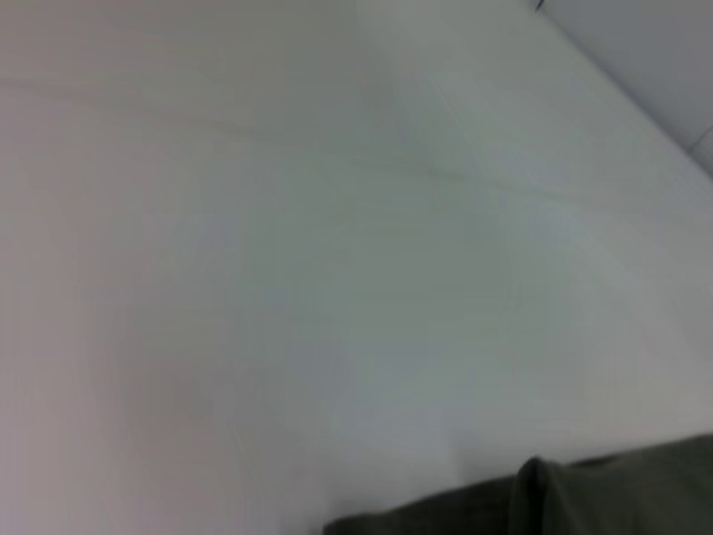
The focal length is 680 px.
What's the distance from my viewpoint to the surface at 266,154, in cm?
=> 41.9
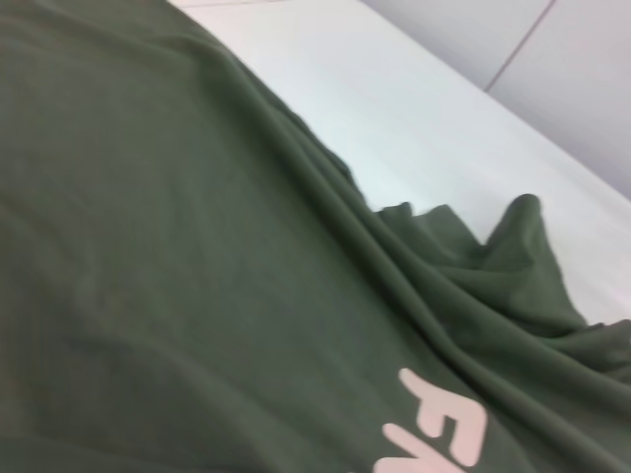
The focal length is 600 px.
What's the distance from my viewpoint to the surface at 431,38, in cm?
=> 75.2
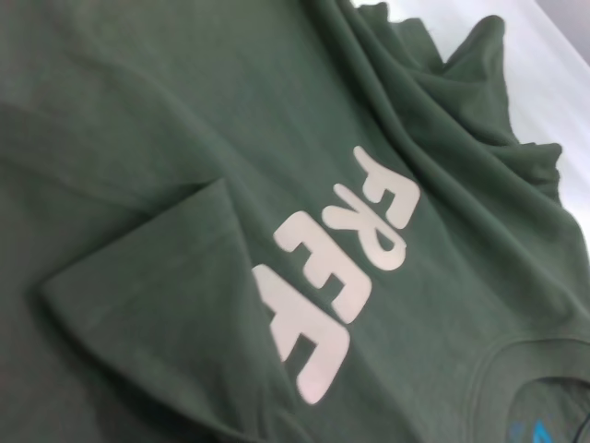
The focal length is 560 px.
What's the distance from my viewpoint to the surface at 203,312, in cm?
=> 20.4
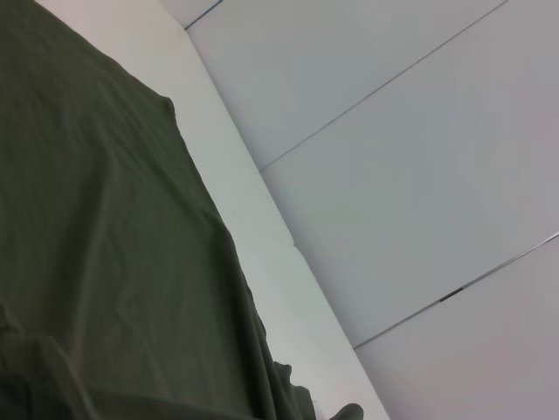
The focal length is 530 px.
What's the distance from my viewpoint to the surface at 203,367, in cm?
=> 41.6
